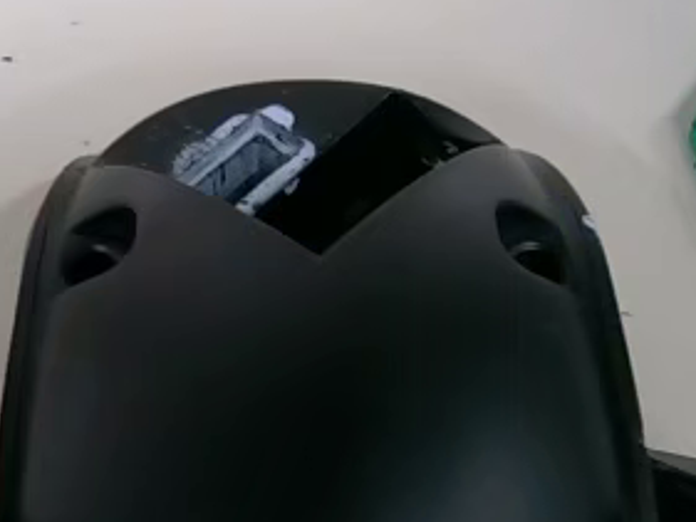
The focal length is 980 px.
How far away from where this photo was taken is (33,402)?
0.264ft

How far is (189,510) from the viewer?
0.249 ft

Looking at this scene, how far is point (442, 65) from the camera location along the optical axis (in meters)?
0.148

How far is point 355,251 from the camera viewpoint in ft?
0.296

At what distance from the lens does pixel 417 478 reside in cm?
7.9

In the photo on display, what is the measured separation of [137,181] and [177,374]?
23mm

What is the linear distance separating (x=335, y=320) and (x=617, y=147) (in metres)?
0.069

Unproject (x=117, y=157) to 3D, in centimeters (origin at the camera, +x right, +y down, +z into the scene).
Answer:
(-2.4, -1.1, 10.4)

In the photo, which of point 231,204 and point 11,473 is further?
point 231,204

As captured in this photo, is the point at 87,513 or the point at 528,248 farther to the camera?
the point at 528,248

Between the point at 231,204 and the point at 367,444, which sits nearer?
the point at 367,444

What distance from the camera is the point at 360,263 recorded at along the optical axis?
89 millimetres

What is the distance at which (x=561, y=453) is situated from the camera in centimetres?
8.3

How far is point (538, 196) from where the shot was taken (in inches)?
3.94

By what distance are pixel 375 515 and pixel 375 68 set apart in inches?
3.27

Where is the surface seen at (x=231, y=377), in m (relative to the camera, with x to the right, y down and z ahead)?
(-0.010, 0.010, 0.082)

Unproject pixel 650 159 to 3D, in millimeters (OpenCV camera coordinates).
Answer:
(40, -13, 140)

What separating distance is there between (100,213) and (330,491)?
0.036 meters

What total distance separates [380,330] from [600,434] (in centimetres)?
2.0

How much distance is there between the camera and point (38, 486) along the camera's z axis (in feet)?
0.248
